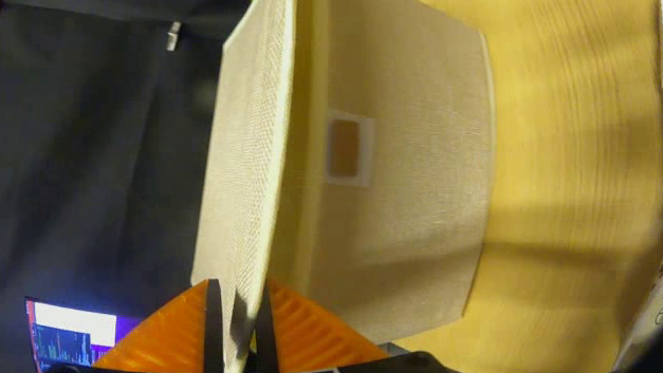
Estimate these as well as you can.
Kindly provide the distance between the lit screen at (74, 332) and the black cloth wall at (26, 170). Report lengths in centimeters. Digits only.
61.6
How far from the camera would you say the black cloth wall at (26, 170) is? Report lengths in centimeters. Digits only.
78.9
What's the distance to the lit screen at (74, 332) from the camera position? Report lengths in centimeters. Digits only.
69.2
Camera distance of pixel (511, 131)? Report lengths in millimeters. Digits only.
256
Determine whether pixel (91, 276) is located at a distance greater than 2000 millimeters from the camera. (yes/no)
no
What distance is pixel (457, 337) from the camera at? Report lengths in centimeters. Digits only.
27.7
